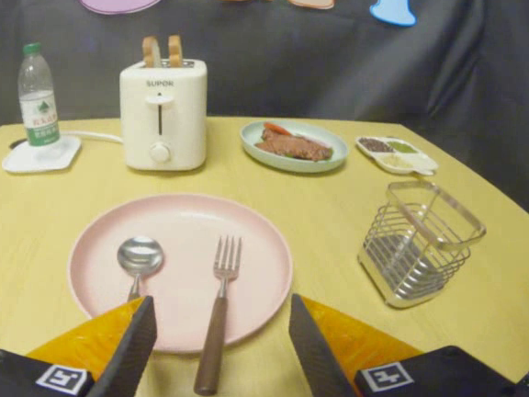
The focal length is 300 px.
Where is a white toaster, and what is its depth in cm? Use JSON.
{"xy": [163, 90], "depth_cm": 38.4}
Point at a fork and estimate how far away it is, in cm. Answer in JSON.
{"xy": [228, 255], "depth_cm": 30.2}
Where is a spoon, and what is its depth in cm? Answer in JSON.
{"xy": [138, 255], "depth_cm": 27.4}
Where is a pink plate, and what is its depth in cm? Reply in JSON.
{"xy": [183, 221], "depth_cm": 34.4}
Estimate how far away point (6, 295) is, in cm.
21.9
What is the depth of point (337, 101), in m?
0.825
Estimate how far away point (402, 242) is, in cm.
24.3
